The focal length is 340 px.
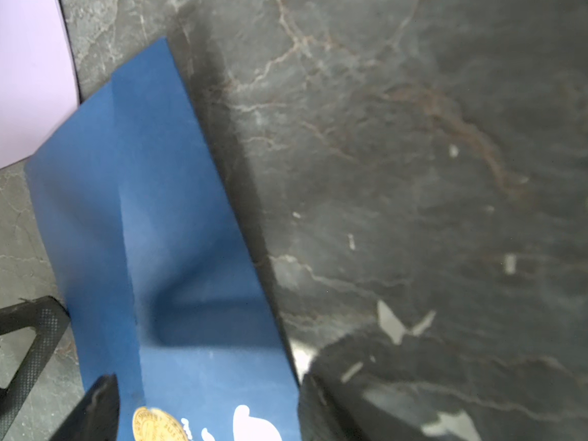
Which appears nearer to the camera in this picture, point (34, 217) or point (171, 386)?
point (171, 386)

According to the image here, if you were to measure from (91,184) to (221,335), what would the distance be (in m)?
0.07

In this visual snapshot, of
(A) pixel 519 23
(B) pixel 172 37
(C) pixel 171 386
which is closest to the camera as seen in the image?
(A) pixel 519 23

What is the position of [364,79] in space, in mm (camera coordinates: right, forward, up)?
(15, 79, 29)

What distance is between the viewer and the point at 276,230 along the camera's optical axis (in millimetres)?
95

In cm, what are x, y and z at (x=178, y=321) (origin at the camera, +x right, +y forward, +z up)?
(-3.7, 10.7, -3.0)

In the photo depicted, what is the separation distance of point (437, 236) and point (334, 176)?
24 mm

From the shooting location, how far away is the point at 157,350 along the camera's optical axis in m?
0.11

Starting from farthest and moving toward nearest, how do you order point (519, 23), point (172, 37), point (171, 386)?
point (171, 386) > point (172, 37) > point (519, 23)

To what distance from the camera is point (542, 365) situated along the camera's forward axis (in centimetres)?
8.1

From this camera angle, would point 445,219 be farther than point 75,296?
No

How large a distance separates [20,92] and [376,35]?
0.470ft

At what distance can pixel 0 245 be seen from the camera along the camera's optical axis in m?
0.15

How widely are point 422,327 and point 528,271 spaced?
0.02m

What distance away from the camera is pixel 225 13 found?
86mm

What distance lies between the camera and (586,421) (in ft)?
0.27

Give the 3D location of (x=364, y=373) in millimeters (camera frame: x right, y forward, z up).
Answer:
(16, 95, -35)

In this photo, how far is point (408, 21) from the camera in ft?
0.24

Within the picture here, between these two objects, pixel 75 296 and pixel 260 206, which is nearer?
pixel 260 206

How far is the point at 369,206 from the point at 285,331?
41 mm

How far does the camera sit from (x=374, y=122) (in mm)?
81

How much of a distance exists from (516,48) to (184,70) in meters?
0.07

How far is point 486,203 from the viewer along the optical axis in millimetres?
78
